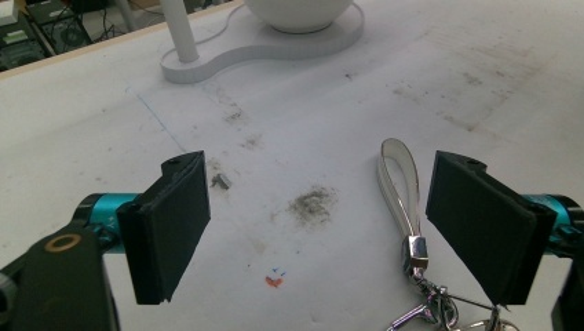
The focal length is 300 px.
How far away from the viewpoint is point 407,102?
0.26m

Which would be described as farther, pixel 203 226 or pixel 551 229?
pixel 203 226

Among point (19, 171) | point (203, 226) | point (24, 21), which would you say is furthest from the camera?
point (24, 21)

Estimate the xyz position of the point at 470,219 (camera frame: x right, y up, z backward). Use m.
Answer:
(0.051, -0.016, -0.085)

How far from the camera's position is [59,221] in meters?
0.19

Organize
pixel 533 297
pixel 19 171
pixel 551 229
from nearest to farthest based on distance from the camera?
pixel 551 229
pixel 533 297
pixel 19 171

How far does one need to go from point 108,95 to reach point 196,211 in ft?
0.86

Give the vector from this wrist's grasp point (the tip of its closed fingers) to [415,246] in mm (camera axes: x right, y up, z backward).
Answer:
(54, -34, -40)

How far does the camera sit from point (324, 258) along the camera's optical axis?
0.17 meters

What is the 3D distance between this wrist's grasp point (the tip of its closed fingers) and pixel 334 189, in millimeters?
89

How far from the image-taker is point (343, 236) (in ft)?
0.58

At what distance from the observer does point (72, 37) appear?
1337mm

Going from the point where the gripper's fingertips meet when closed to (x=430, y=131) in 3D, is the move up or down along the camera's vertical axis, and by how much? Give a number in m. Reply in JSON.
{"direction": "up", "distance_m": 0.034}

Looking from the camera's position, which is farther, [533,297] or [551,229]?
[533,297]

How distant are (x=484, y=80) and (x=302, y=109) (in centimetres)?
17.7

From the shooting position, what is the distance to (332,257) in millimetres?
168

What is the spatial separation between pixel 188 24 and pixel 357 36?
186mm

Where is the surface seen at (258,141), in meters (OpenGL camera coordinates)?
(-0.027, 0.019, -0.236)

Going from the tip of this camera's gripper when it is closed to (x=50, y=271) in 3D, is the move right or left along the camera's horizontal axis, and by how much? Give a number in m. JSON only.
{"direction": "left", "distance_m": 0.055}

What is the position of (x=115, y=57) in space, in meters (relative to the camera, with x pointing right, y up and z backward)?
(-0.207, 0.126, -0.346)

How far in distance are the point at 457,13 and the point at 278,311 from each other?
1.412 feet

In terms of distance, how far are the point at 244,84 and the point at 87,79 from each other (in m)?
0.17

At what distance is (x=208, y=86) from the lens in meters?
0.29

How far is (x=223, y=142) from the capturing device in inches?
9.31

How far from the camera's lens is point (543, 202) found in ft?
0.25

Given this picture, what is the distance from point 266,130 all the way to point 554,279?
0.20 meters

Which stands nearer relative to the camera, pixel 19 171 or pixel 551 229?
pixel 551 229
